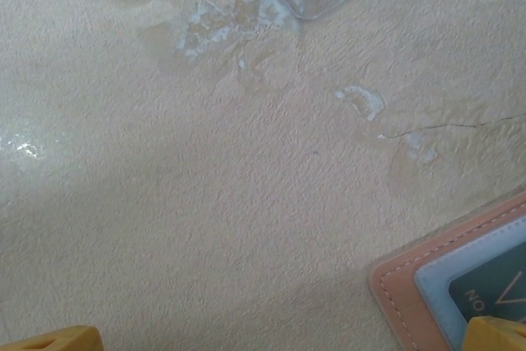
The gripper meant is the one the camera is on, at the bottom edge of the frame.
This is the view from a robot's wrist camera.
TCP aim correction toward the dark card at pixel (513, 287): right: 6.2 centimeters; up: 1.1 centimeters
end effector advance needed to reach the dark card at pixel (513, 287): 0.7 centimeters
